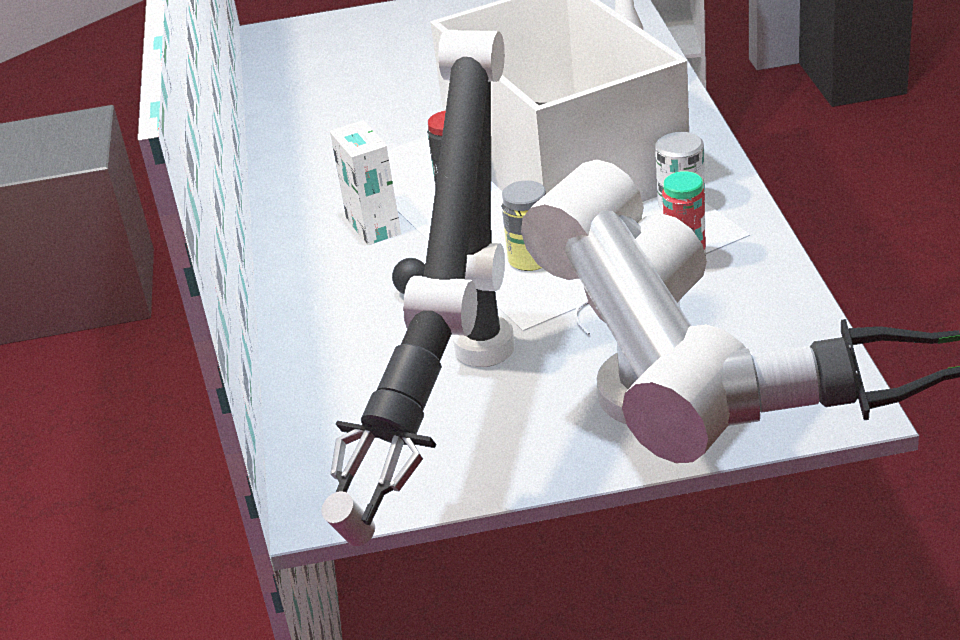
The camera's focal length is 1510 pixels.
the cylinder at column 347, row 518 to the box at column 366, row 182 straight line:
2.7 feet
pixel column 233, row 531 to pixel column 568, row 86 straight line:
3.9 feet
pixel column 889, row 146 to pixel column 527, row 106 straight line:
7.2 feet
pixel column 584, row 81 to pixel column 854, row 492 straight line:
3.5 feet
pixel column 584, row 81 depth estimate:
8.7 feet
